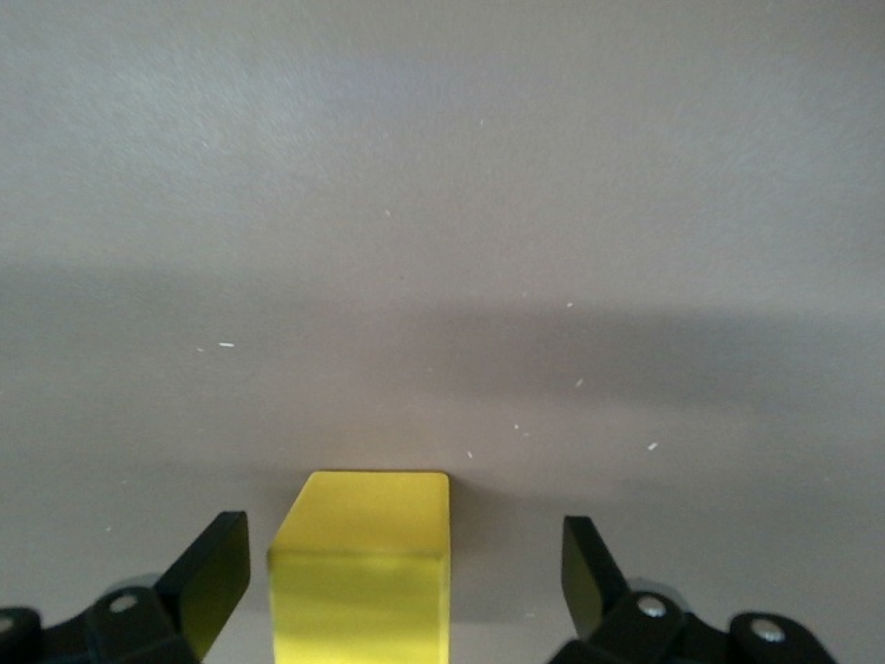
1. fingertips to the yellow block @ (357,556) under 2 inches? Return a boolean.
true
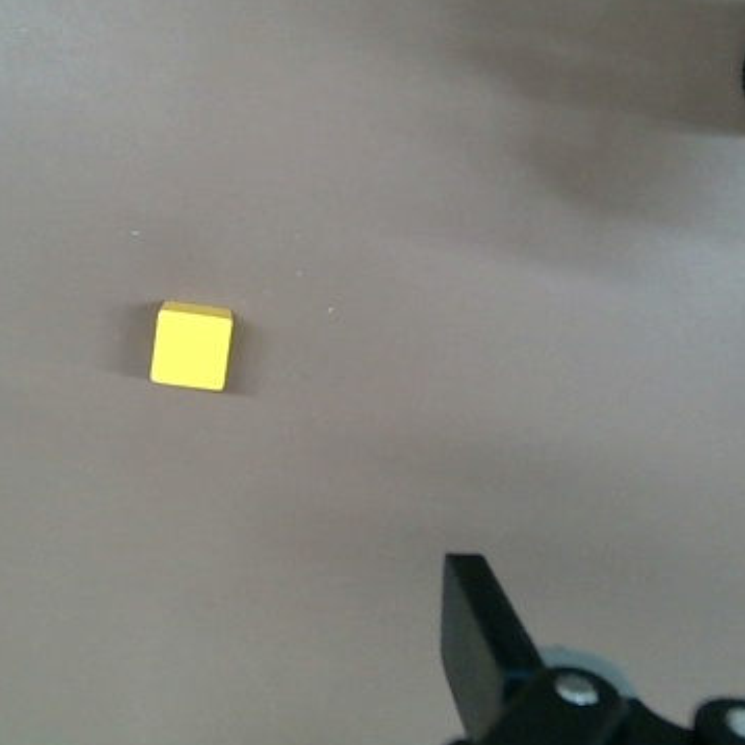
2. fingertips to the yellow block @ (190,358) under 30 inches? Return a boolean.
true
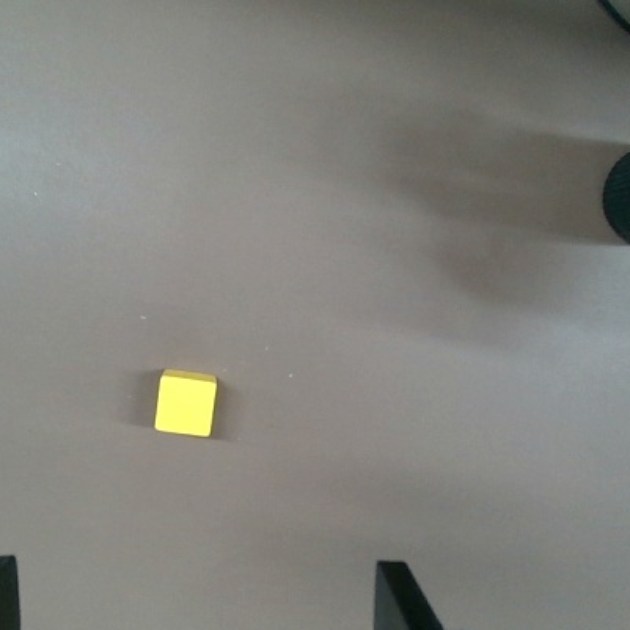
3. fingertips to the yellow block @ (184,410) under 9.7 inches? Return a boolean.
false
